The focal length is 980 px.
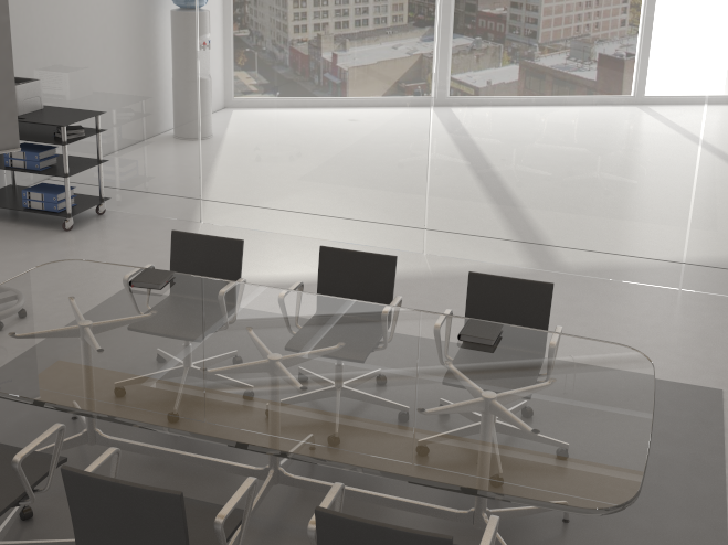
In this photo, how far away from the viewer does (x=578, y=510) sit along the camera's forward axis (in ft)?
10.3

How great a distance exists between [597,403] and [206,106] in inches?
187

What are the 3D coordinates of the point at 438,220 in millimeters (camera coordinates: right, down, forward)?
(554, -394, 7312)

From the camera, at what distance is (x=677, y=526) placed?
4.27 m

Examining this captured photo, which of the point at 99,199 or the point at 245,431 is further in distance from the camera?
the point at 99,199

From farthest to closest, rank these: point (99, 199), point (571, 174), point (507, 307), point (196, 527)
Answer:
point (99, 199), point (571, 174), point (507, 307), point (196, 527)

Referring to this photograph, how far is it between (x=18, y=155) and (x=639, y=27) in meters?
4.72

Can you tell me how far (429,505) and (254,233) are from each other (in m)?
4.06

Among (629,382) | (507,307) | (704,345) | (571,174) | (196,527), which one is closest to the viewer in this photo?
(196,527)

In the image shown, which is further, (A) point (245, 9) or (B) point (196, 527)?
(A) point (245, 9)

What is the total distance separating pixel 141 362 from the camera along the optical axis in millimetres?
3994

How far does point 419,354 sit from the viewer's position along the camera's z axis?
13.6 feet

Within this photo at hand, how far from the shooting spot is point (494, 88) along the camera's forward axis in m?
6.84

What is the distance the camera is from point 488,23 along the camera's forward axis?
6704mm

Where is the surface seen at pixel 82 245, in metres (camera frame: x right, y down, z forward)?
(-2.11, -0.21, 7.39)

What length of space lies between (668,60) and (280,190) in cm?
305

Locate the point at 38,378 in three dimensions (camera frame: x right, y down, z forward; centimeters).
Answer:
(-126, 41, 384)

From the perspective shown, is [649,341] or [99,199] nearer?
[649,341]

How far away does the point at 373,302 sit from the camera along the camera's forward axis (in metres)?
4.64

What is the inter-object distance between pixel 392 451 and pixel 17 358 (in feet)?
5.35

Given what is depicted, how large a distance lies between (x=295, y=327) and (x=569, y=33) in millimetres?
3344

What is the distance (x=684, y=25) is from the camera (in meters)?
6.31

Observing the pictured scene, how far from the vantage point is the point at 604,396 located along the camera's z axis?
3830 mm
